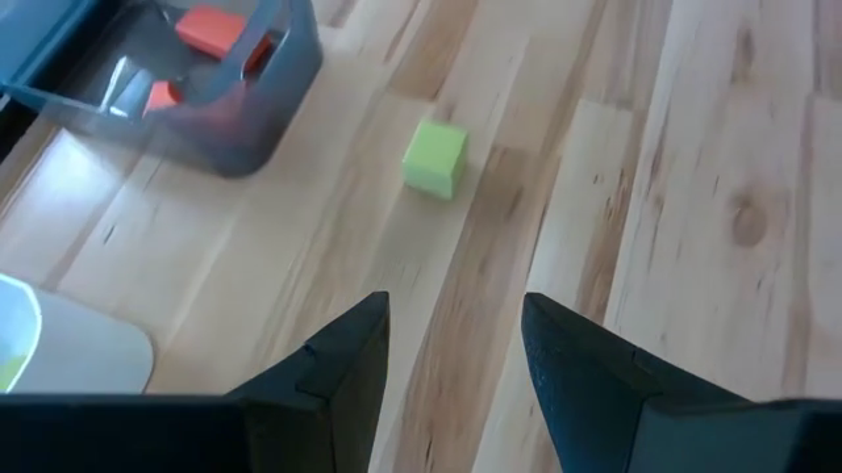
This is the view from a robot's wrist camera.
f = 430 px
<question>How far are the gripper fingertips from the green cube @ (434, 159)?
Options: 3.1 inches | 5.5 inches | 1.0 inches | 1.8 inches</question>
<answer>5.5 inches</answer>
